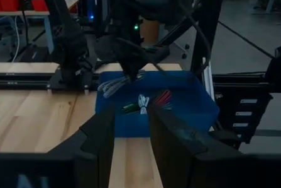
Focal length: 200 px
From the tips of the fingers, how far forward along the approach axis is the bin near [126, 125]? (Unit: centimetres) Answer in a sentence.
The forward distance from the fingertips along the gripper's axis to the bin near [126, 125] is 26.5 centimetres.
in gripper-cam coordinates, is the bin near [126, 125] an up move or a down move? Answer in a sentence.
For pointing at the bin near [126, 125], the required shift in the wrist image is down.
